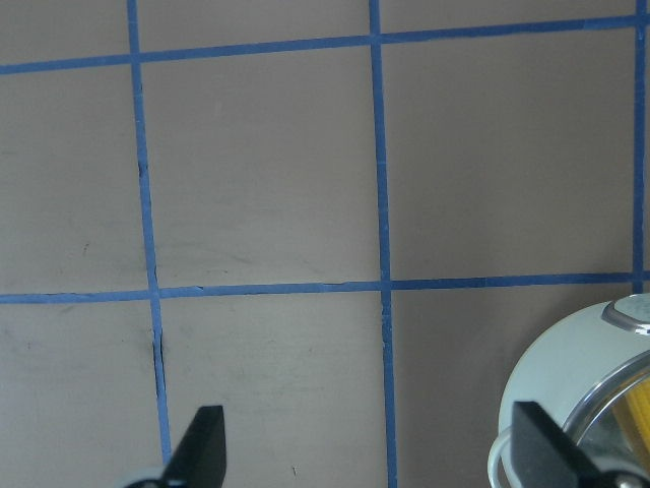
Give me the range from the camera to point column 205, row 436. about 125 mm
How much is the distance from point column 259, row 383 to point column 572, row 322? about 307 mm
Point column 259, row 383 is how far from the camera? about 491 mm
